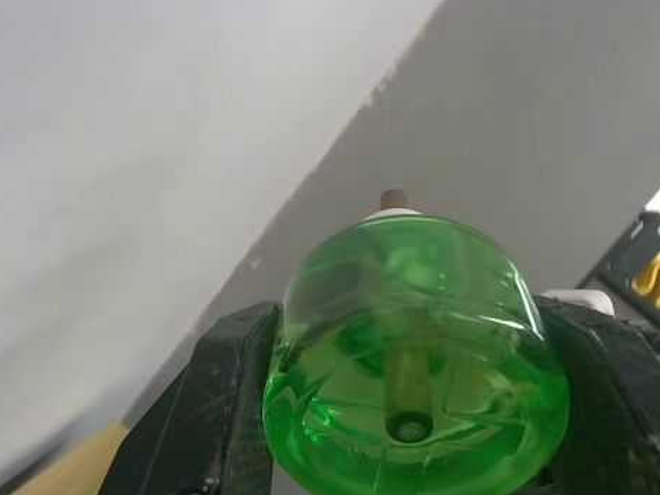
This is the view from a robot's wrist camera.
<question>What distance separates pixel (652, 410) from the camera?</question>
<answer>61 mm from the camera.</answer>
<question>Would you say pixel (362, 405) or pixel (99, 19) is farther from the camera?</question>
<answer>Pixel (99, 19) is further.</answer>
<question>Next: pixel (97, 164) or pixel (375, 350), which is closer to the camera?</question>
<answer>Pixel (375, 350), by the look of it.</answer>
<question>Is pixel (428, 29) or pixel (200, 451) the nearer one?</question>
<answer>It's pixel (200, 451).</answer>
